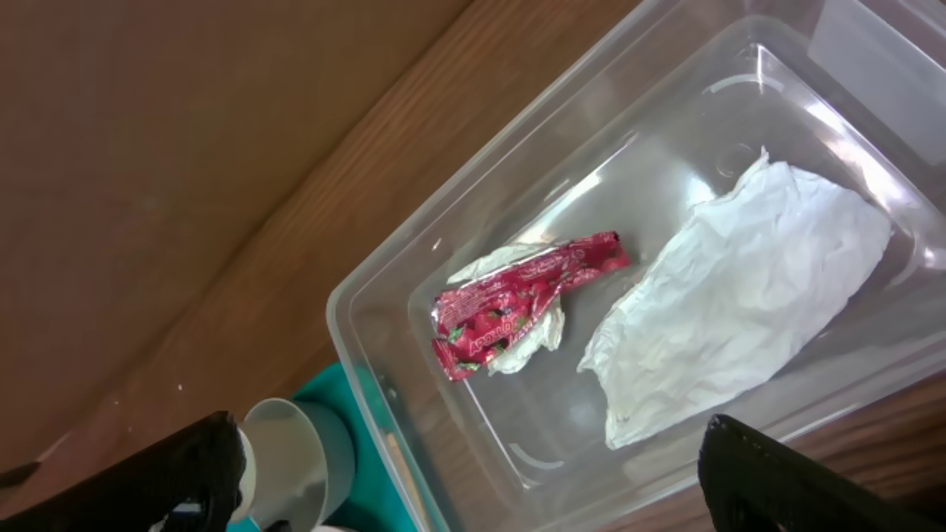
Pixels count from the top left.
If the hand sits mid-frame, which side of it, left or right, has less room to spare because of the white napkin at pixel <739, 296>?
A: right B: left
A
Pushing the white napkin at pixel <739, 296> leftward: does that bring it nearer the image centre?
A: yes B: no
A
